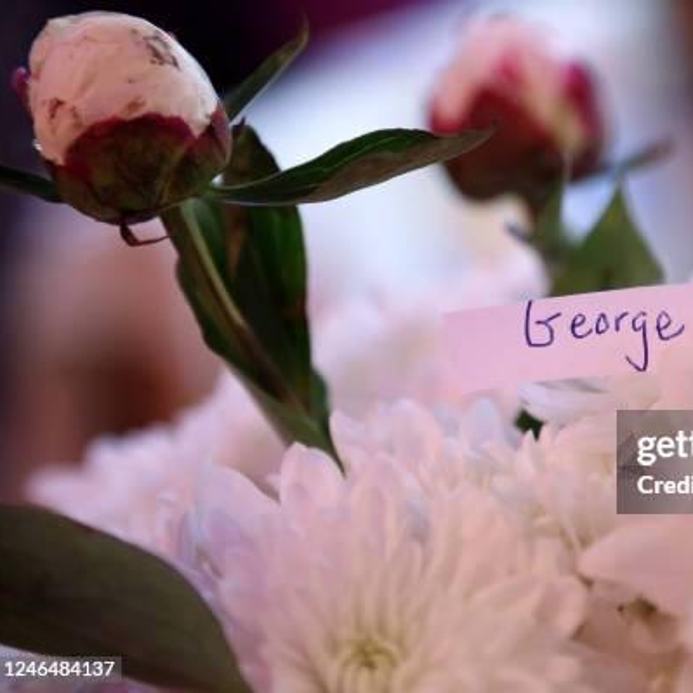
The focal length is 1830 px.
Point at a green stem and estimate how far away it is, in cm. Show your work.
Pixel: (242, 334)
Opposite edges: (165, 212), (343, 469)
Span in pixels = sqrt((343 - 165)^2 + (469 - 212)^2) = 313 px
True span: about 5.8 cm
Depth = focal length * true span / span in pixels = 1830 * 5.8 / 313 = 33.9 cm
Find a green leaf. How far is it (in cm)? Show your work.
Pixel: (254, 296)
Opposite edges: (237, 129), (299, 442)
Span in pixels = sqrt((299 - 237)^2 + (442 - 129)^2) = 319 px
True span: about 6.2 cm
Depth = focal length * true span / span in pixels = 1830 * 6.2 / 319 = 35.6 cm
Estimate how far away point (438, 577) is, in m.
0.281
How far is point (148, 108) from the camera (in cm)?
29.3
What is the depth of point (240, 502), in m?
0.295
